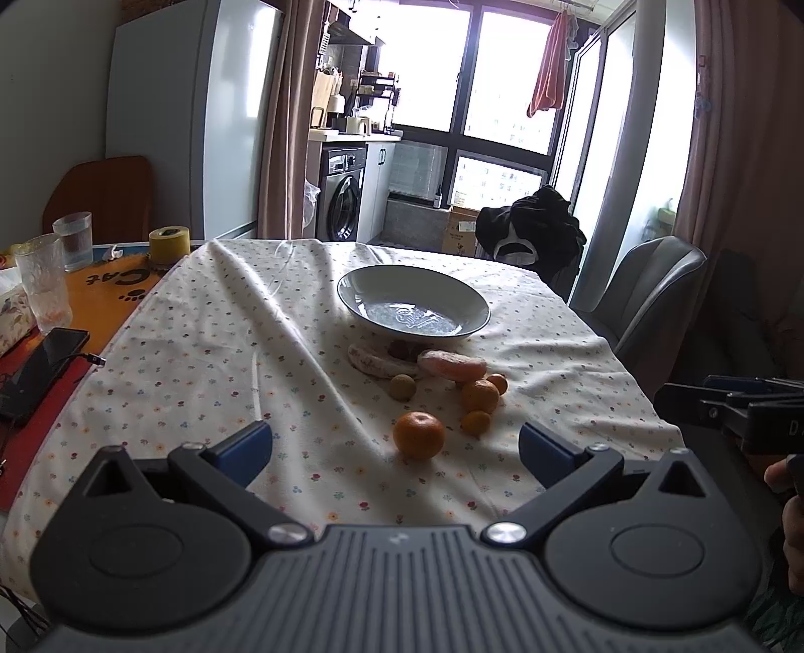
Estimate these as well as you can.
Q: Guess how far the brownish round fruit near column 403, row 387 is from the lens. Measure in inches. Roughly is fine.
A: 14
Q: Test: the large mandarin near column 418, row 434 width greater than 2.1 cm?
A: yes
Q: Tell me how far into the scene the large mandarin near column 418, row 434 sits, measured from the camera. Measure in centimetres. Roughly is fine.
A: 30
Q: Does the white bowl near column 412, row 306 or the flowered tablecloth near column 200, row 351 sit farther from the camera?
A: white bowl
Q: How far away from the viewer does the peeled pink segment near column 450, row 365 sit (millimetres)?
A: 378
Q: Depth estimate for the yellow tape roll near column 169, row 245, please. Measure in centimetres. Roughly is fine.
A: 56
